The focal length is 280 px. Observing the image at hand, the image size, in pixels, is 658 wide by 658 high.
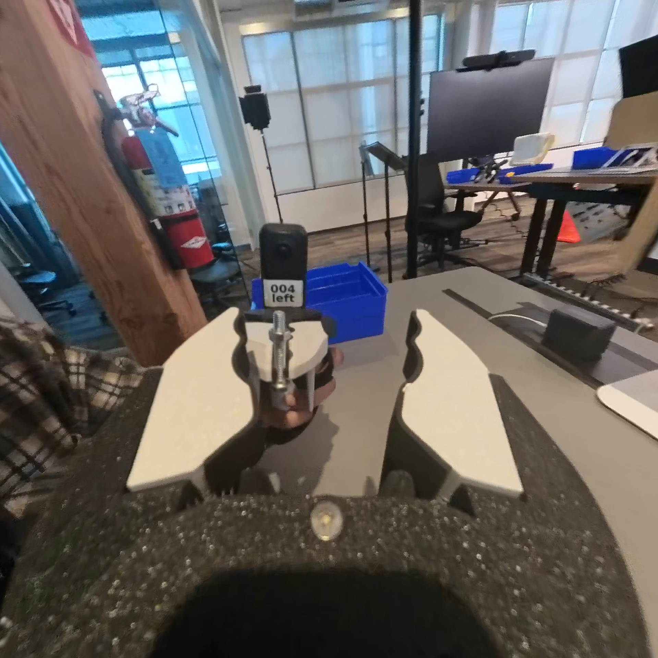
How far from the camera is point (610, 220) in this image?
7.021 feet

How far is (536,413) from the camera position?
37.1 cm

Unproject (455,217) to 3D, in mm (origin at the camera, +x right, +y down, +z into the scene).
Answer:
(1144, -1009, 2488)

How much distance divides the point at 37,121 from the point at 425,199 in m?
2.63

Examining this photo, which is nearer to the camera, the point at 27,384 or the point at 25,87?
the point at 27,384

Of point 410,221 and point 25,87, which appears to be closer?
point 25,87

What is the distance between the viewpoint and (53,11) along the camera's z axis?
1.635 ft

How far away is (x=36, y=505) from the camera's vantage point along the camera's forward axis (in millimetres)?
249

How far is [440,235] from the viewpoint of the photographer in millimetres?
2494

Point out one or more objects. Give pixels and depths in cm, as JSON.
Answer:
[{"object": "black box", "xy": [576, 334], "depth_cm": 44.0}, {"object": "grey table", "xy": [445, 306], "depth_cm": 65.3}, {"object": "bolt", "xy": [279, 356], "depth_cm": 14.6}, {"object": "wooden post", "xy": [89, 213], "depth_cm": 60.1}, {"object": "blue bin", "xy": [350, 302], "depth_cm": 52.0}]

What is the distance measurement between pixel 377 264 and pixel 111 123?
9.253ft

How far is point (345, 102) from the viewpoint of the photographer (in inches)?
173.27

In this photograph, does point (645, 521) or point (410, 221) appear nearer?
point (645, 521)

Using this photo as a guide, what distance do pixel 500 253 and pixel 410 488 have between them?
360.9 cm

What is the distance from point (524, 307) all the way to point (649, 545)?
1.475 feet

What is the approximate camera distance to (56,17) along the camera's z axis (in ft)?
1.66

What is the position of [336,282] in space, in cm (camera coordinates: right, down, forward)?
(2.0, -12.1, 71.2)

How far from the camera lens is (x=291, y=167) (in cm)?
465.7
